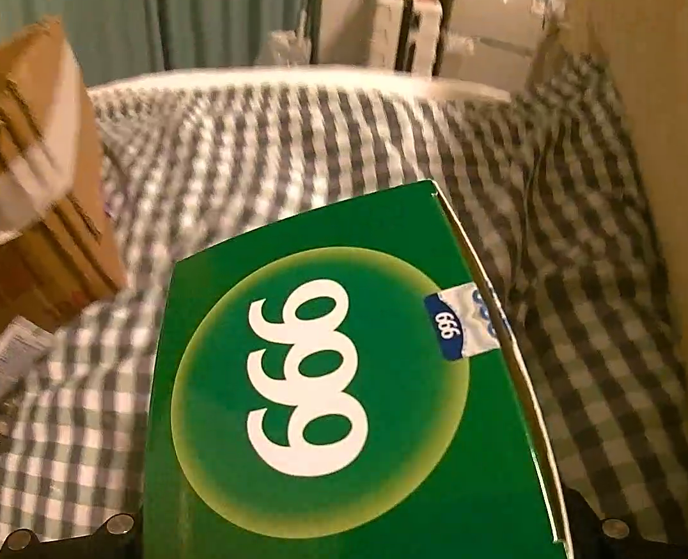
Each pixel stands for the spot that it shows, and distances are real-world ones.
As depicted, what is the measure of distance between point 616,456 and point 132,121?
1.460 ft

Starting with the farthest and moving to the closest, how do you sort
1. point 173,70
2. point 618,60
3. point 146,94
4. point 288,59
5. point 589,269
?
point 173,70, point 288,59, point 146,94, point 618,60, point 589,269

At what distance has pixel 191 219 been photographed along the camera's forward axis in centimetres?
24.2

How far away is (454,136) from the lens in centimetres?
30.2

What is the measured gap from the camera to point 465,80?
146.4cm

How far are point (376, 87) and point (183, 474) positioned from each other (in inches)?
16.59

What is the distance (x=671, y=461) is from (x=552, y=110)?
30.8 centimetres

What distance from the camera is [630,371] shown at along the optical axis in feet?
0.422

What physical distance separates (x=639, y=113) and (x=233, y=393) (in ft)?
0.806

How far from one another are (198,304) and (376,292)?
4.2 cm

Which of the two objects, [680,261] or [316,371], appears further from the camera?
[680,261]

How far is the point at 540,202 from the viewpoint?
0.232 m

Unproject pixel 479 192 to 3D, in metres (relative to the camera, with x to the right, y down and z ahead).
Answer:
(0.094, -0.063, 0.263)

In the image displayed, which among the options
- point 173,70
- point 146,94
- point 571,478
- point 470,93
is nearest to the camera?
point 571,478

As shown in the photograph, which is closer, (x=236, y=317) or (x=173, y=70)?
(x=236, y=317)

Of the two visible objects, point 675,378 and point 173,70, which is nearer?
point 675,378

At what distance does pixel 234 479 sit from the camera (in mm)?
60

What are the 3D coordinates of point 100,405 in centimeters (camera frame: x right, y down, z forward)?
(-12.3, 5.8, 16.3)

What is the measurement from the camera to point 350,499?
0.053 m

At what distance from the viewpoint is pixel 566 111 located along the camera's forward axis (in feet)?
0.908

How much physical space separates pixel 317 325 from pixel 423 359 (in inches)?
0.84

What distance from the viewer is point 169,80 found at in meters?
0.417

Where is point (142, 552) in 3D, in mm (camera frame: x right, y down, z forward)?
(-43, 53, 58)
